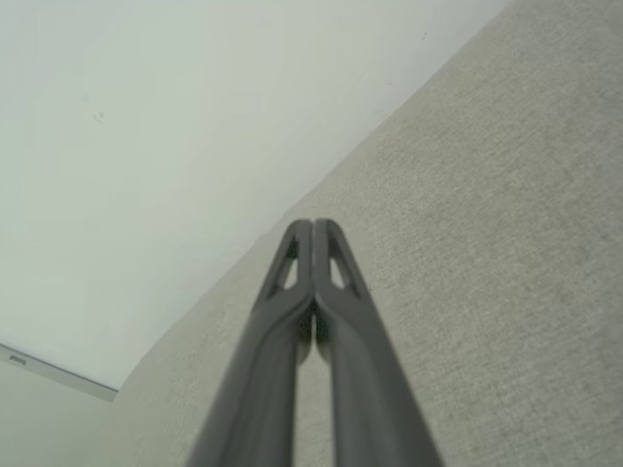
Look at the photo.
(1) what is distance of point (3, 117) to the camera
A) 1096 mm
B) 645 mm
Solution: B
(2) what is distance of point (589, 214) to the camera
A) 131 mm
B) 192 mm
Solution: B
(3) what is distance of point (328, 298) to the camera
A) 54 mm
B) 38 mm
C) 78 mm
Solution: C
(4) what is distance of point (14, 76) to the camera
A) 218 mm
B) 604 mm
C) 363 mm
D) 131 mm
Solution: B
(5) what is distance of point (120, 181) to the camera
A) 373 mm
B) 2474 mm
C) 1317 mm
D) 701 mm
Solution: D
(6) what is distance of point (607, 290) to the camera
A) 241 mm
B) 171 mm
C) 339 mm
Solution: B
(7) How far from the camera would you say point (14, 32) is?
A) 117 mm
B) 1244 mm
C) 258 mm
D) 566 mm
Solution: D
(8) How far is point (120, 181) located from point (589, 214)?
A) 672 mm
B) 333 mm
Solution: A
